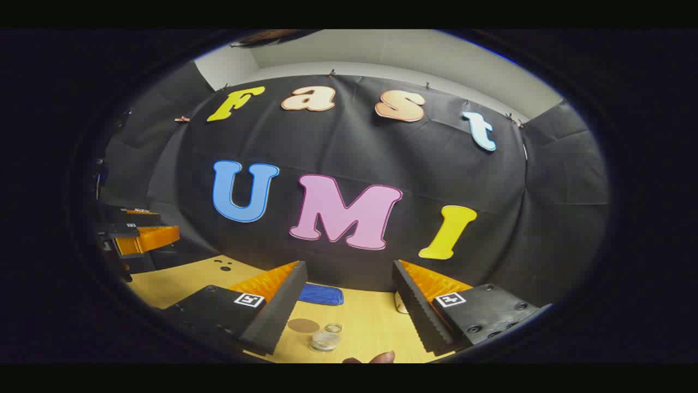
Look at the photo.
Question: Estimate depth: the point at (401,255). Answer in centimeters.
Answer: ~71.7 centimeters

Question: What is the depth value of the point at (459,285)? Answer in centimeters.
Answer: ~9.3 centimeters

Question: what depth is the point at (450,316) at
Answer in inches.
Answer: ~2.3 inches

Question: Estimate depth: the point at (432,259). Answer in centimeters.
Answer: ~71.0 centimeters

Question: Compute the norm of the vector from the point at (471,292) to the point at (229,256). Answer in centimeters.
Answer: ~92.4 centimeters

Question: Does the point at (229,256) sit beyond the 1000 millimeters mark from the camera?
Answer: no

